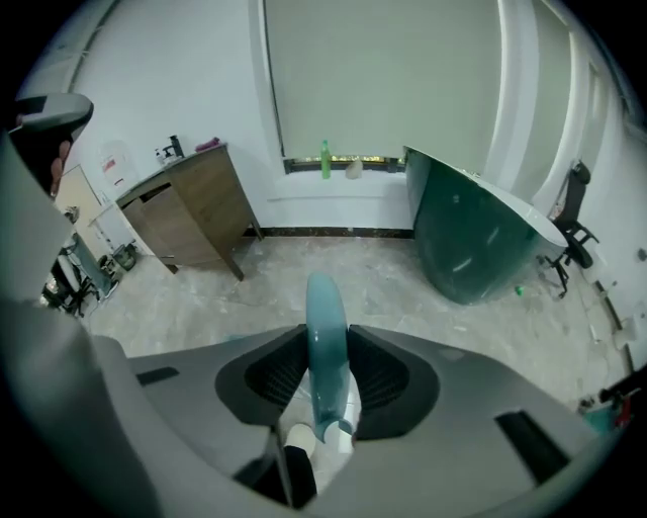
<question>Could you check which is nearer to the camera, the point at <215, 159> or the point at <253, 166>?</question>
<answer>the point at <215, 159></answer>
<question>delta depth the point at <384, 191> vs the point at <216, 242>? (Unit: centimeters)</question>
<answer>16.2 cm</answer>
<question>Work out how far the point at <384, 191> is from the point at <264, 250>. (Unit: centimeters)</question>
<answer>98.1 cm</answer>
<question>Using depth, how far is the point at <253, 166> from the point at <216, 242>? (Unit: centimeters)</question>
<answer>53.5 cm</answer>
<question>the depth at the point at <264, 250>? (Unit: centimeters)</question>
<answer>116.9 cm</answer>
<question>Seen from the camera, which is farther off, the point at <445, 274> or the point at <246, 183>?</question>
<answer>the point at <246, 183></answer>
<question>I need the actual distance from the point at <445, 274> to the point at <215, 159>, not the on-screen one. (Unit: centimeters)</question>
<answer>139.7 cm</answer>
